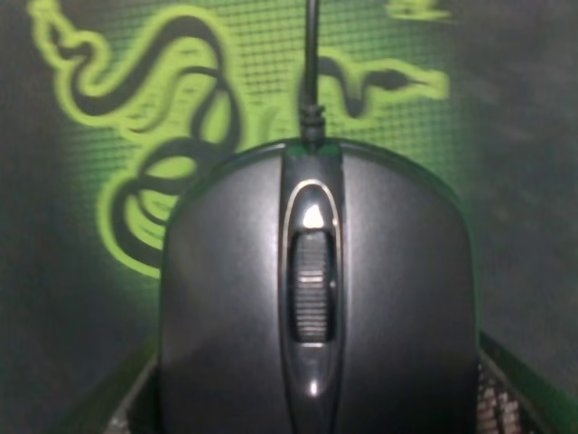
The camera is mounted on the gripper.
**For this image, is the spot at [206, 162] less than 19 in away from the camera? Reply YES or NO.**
YES

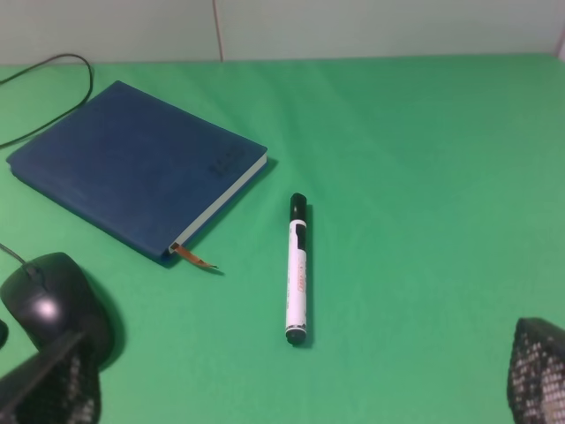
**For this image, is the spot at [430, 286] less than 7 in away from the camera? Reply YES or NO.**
NO

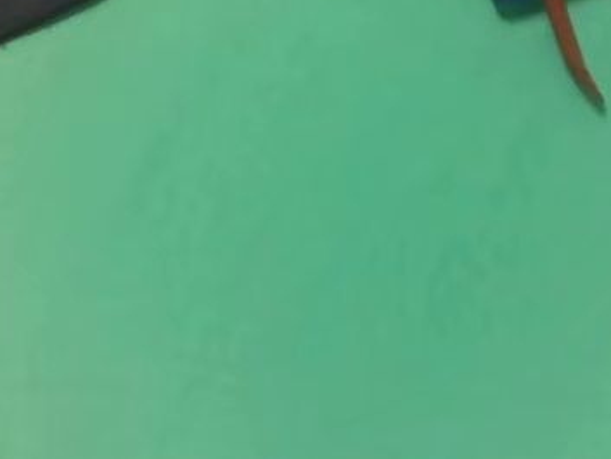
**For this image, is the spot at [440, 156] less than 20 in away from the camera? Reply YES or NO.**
YES

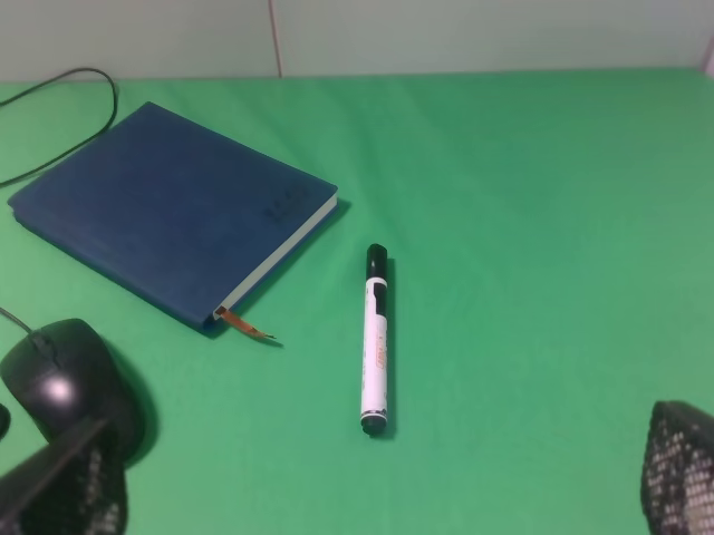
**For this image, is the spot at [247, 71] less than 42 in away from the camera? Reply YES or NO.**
YES

